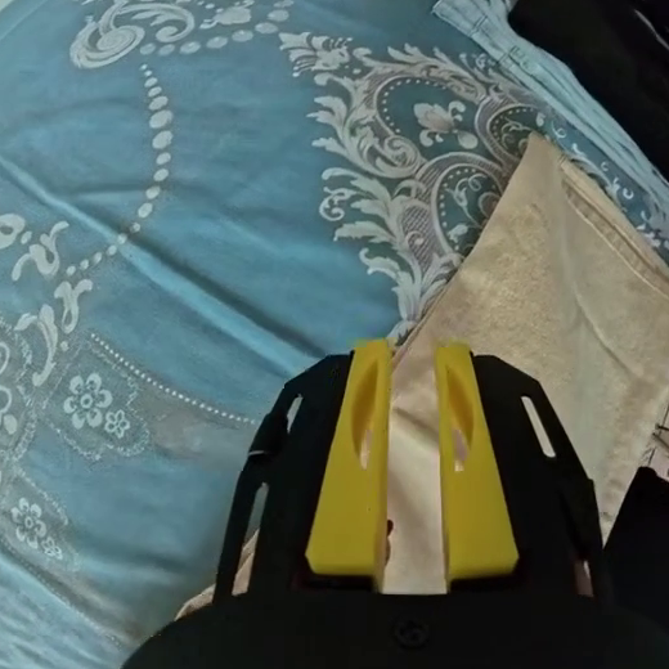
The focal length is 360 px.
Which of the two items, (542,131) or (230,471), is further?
(542,131)

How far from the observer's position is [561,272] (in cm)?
32.7

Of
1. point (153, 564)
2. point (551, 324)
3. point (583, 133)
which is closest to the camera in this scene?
point (153, 564)

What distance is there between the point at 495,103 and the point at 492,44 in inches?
4.22

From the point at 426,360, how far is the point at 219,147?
28.4cm

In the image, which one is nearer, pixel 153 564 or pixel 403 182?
pixel 153 564

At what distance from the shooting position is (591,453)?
29.1 centimetres

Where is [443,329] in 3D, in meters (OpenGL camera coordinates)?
(0.096, 0.005, -0.310)

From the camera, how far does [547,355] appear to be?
0.309 meters

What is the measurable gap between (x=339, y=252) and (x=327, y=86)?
0.646 ft

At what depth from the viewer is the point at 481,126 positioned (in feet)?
1.173

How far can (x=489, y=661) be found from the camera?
3.6 cm

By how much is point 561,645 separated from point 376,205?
34.1 cm

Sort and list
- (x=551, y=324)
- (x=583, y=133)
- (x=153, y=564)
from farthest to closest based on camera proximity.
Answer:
1. (x=583, y=133)
2. (x=551, y=324)
3. (x=153, y=564)

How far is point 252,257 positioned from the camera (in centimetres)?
31.3

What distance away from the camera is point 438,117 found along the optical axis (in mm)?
353

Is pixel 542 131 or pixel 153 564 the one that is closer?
pixel 153 564

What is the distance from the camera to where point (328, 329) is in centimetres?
30.8

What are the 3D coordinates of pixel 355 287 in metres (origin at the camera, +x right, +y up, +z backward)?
(0.018, 0.042, -0.316)

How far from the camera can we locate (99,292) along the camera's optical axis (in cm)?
29.8

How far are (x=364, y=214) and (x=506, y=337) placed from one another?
176 mm

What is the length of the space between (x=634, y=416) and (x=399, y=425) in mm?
277

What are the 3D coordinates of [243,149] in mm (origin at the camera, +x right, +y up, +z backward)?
(-93, 177, -327)
